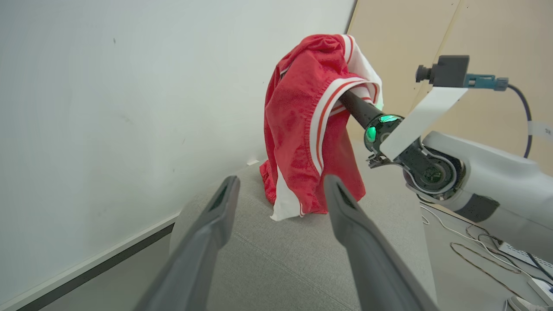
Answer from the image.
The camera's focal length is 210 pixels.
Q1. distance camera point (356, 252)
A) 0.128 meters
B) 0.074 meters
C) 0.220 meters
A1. B

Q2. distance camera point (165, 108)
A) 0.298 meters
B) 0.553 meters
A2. B

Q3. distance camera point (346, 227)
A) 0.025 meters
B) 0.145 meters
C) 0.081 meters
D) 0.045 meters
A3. C

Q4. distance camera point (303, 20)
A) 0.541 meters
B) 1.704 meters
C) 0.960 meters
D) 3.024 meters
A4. C

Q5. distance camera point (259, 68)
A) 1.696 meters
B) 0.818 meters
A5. B

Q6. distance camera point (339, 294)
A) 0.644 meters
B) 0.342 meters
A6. B

